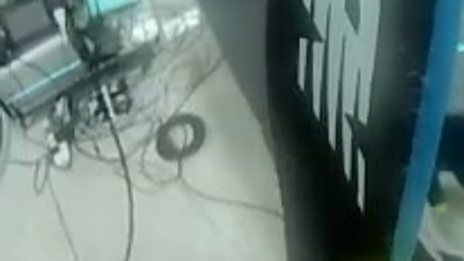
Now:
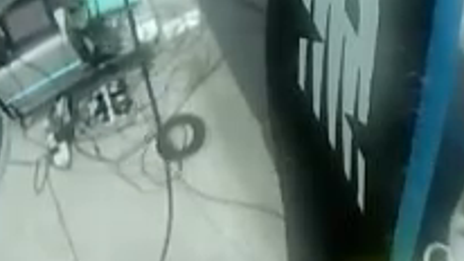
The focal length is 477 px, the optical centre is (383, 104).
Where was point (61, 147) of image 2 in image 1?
[62, 147]
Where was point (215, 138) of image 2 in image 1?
[215, 137]
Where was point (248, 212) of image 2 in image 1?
[248, 212]
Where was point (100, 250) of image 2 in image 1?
[100, 250]
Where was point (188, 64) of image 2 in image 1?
[188, 63]
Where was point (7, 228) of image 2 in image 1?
[7, 227]
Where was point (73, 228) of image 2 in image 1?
[73, 228]
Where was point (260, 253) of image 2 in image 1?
[260, 252]
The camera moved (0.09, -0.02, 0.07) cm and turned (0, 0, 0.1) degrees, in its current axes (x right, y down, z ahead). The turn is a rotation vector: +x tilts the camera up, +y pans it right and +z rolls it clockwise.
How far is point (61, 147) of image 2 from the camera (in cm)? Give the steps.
In image 1: (62, 147)
Lens distortion: too large to triangulate
Estimated depth ≈ 161.9 cm
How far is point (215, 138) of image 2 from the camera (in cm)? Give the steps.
In image 1: (215, 137)
Lens distortion: too large to triangulate
Estimated depth ≈ 166.1 cm
